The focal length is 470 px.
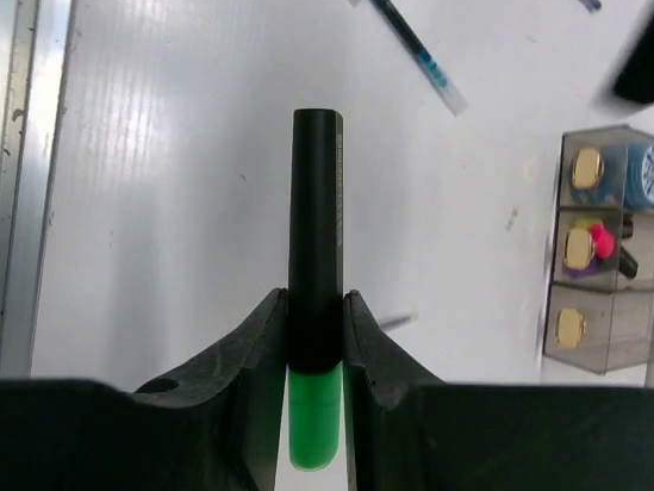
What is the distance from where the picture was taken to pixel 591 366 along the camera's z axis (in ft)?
1.470

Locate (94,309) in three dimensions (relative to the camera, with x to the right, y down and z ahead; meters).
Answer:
(-0.136, 0.037, 0.275)

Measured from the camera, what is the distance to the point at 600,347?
1.448 feet

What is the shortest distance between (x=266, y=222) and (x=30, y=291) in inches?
5.70

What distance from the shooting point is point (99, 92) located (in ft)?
0.874

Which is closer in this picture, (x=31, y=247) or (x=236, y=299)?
(x=31, y=247)

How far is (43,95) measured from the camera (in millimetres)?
256

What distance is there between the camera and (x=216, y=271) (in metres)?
0.310

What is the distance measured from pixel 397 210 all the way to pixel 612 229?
22.0 cm

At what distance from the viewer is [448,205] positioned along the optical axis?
40.9 cm

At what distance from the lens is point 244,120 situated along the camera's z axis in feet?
1.019

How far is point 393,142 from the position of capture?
373 mm

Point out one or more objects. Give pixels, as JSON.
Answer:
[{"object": "green cap", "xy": [315, 420]}]

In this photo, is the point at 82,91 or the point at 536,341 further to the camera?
the point at 536,341

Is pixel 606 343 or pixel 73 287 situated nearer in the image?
pixel 73 287

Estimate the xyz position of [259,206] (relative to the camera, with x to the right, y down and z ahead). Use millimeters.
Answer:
(-46, -27, 321)

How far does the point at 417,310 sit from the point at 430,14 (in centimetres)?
24.7

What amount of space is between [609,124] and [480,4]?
0.762ft
